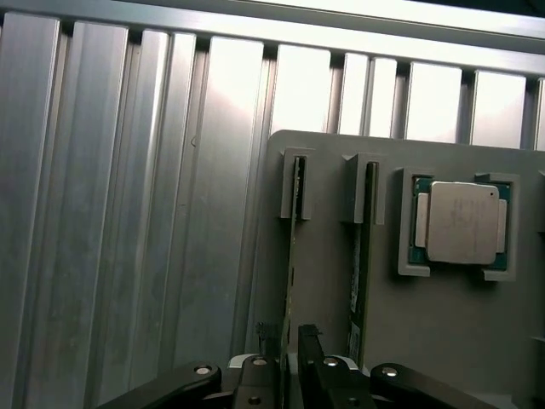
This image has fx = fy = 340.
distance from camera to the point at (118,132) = 7.5 inches
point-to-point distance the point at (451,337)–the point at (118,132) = 8.8 inches
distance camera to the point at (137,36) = 7.7 inches
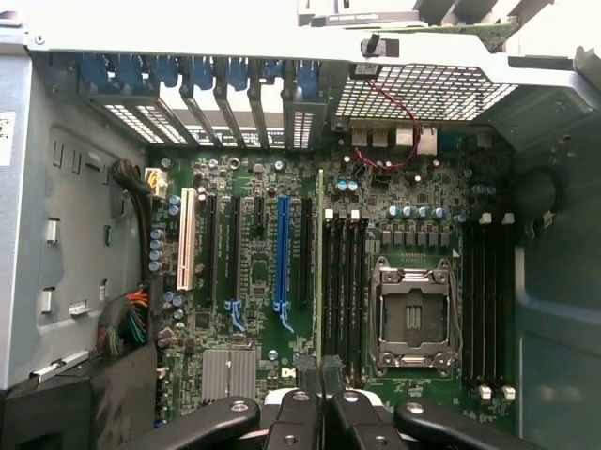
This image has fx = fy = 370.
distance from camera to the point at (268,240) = 12.8 inches
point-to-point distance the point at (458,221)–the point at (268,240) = 6.7 inches
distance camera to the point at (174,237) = 12.7 inches
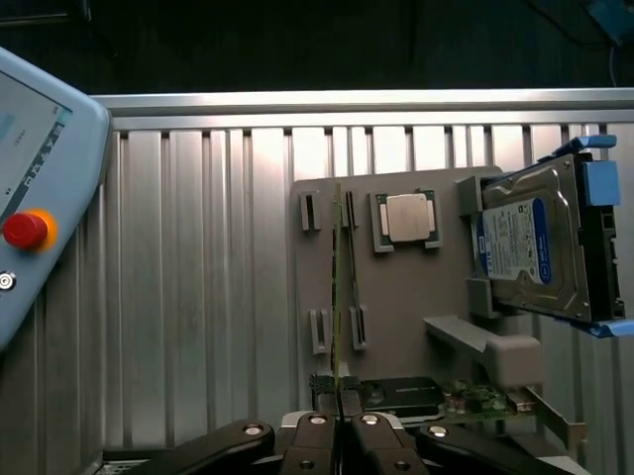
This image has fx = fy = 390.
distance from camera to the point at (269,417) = 14.4 inches
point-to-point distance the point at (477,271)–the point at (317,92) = 9.1 inches
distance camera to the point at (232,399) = 14.4 inches
